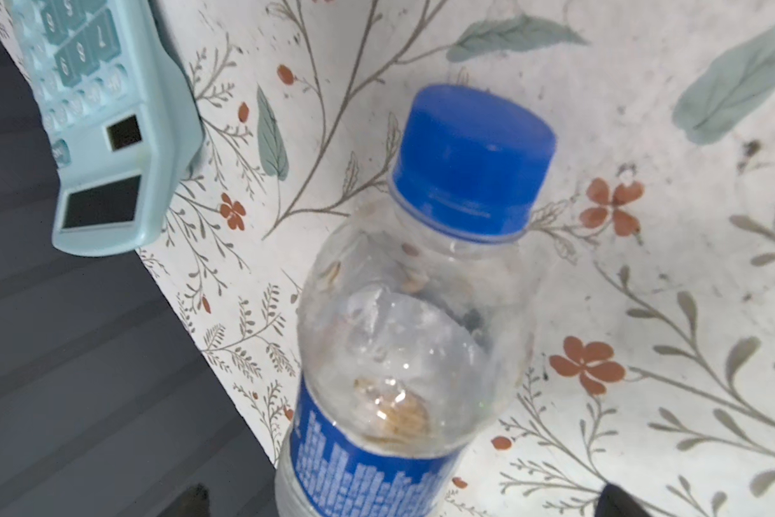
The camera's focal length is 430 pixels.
Q: If the calculator and the blue-labelled bottle at <414, 310> swapped places, on which side of the blue-labelled bottle at <414, 310> would the calculator then be in the image, right or left?
A: right
Q: With equal real widths, which would appear wider in the image: the blue-labelled bottle at <414, 310> or the calculator?
A: the blue-labelled bottle
Q: Trimming the image upward from its lower edge, which of the blue cap at <478, 148> or the blue-labelled bottle at <414, 310> is the last to be trimmed off?
A: the blue cap
Q: Scanning the photo from its right edge to its left, does the centre come after or before the calculator?
A: before
Q: If an editor dragged the two together until they overlapped, respecting occlusion by depth, which of the blue-labelled bottle at <414, 310> or the calculator would stay fully visible?
A: the blue-labelled bottle
